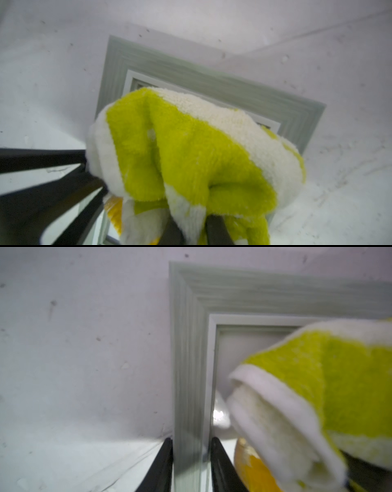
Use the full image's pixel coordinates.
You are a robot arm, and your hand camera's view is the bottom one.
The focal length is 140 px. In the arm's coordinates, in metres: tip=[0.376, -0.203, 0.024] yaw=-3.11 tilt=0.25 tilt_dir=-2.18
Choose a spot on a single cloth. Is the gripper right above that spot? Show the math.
Single cloth: at (339, 378)
Spot straight below the gripper: (194, 445)
Error right in the image ~ 0.058 m
Error up in the image ~ 0.054 m
Image right, in the arm's axes = (cos(yaw), sin(yaw)) = (cos(-3.11), sin(-3.11)) = (-1.000, -0.032)
Image up, in the arm's axes = (-sin(yaw), cos(yaw)) = (0.032, -1.000)
Move = error right * image right + error up * image up = 0.058 * (-1.000, -0.032) + 0.054 * (0.032, -1.000) = (-0.056, -0.056) m
New position = tip + move = (0.376, -0.203) + (-0.056, -0.056) = (0.320, -0.259) m
Distance to move = sqrt((-0.056)**2 + (-0.056)**2) = 0.079 m
Lined up (within 0.02 m)? 0.079 >= 0.02, so no
